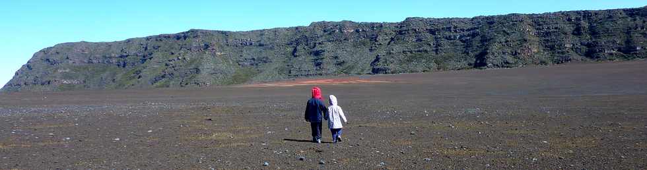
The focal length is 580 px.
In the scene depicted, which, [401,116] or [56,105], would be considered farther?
[56,105]

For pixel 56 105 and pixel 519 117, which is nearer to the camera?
pixel 519 117

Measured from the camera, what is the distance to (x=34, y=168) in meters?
10.0

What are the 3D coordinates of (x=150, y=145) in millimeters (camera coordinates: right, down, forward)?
(-3910, 1363, 13180)

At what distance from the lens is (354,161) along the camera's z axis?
34.5ft

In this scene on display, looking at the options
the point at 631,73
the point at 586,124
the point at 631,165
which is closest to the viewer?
the point at 631,165

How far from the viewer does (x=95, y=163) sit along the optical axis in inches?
410

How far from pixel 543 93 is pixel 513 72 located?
4023 centimetres

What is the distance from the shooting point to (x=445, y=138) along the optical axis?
13.8 meters

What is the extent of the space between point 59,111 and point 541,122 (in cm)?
2102

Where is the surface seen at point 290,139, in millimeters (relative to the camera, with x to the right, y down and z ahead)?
(-792, 1319, 14148)

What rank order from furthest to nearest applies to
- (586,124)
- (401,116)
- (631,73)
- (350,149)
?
(631,73)
(401,116)
(586,124)
(350,149)

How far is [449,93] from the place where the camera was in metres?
41.2

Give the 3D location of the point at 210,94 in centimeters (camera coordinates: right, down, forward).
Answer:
(-915, 77, 4722)

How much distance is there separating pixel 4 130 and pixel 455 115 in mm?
14357

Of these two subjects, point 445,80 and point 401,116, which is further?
point 445,80

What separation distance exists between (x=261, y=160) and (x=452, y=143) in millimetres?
4374

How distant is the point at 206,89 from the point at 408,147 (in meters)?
47.3

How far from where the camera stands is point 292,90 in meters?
52.3

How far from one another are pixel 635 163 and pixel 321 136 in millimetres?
7350

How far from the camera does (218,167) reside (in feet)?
32.9

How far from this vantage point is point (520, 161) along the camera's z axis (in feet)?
33.6

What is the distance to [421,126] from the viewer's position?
16.9 m
